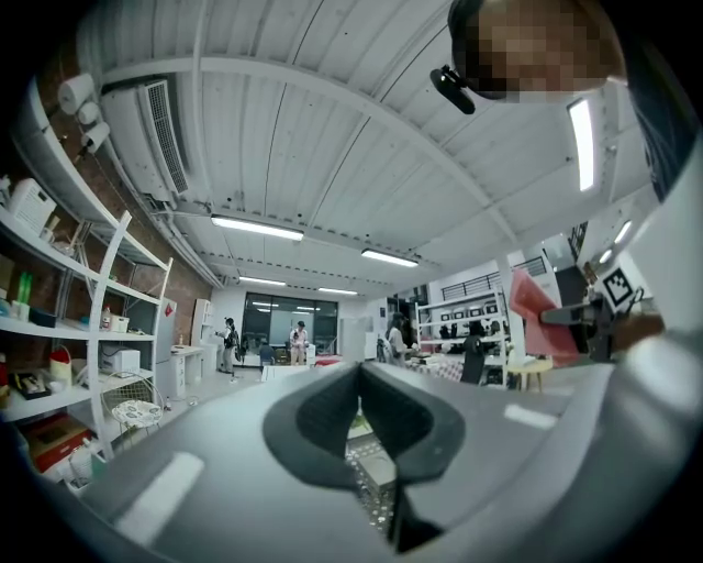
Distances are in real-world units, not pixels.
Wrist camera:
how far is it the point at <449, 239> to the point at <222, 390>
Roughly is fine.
~5.3 m
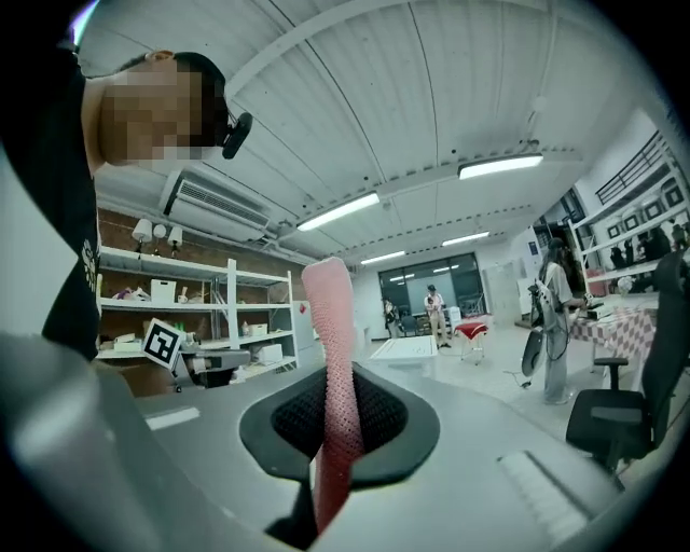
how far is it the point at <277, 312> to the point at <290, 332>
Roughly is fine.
~0.5 m
